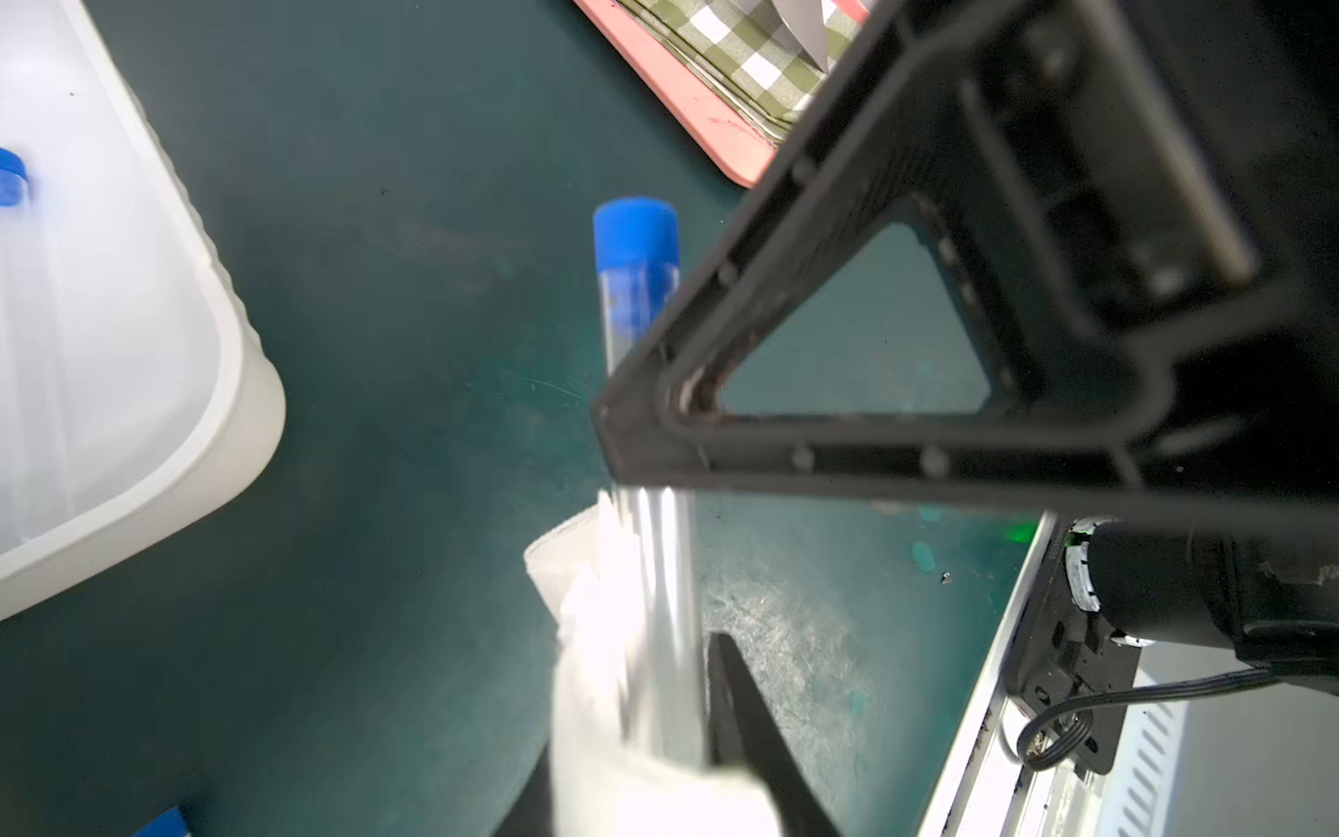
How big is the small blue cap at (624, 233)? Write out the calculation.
Actual span ~ 1.4 cm
Edges: (594, 236), (677, 230)
Span in pixels = sqrt((677 - 594)**2 + (236 - 230)**2) = 83 px
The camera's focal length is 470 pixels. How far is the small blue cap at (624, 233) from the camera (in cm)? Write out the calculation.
Distance = focal length * actual span / span in pixels = 470 * 1.4 / 83 = 7.9 cm
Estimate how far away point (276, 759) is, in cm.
17.6
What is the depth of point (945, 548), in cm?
28.1
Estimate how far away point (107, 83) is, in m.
0.164
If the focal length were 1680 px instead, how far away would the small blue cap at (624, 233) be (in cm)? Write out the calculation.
Distance = focal length * actual span / span in pixels = 1680 * 1.4 / 83 = 28.3 cm
